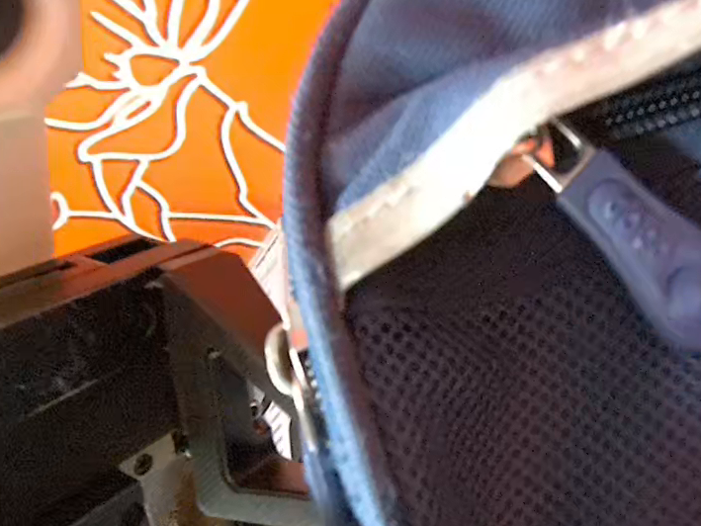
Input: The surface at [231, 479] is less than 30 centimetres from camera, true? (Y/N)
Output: Y
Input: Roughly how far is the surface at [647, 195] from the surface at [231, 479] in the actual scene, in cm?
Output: roughly 13.1 centimetres
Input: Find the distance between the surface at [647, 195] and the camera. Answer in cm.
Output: roughly 8.2 centimetres
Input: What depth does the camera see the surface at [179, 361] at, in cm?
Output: roughly 17.7 centimetres
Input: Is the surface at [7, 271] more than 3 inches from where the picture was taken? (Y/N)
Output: Y
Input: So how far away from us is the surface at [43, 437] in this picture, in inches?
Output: roughly 6.2 inches
